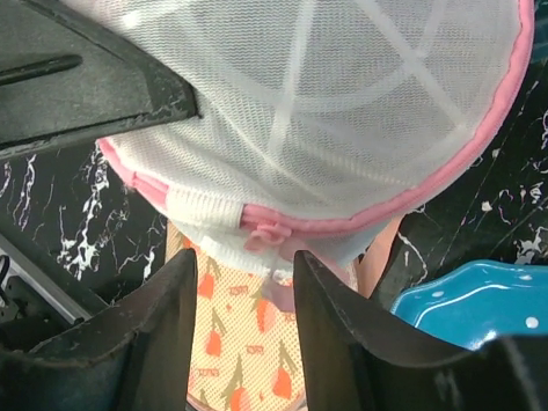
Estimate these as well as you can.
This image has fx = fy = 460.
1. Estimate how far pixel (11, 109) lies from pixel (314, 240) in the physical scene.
The distance from pixel (314, 240) to pixel (11, 109) is 0.103 m.
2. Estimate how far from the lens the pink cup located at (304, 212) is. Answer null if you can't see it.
null
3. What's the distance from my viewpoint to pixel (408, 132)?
Judging by eye, pixel (408, 132) is 0.148 m from the camera.
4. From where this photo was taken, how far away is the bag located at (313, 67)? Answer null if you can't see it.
The bag located at (313, 67) is at a depth of 0.134 m.
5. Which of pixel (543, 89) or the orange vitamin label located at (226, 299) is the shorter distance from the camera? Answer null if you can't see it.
null
